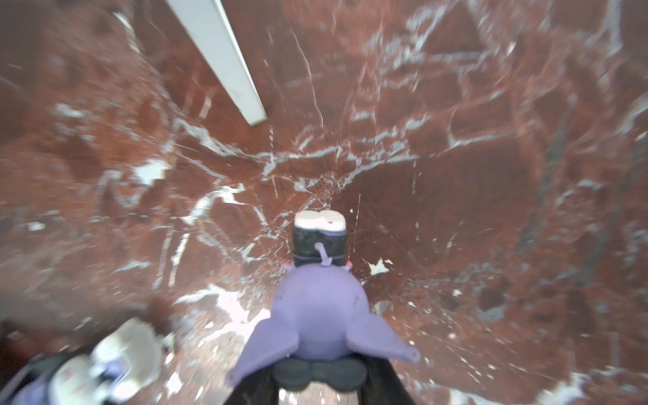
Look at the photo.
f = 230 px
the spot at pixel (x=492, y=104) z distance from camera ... 15 cm
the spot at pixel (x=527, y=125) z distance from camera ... 15 cm
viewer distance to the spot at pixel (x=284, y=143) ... 15 cm
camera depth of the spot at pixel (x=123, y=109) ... 15 cm
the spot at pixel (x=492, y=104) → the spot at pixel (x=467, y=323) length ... 14 cm
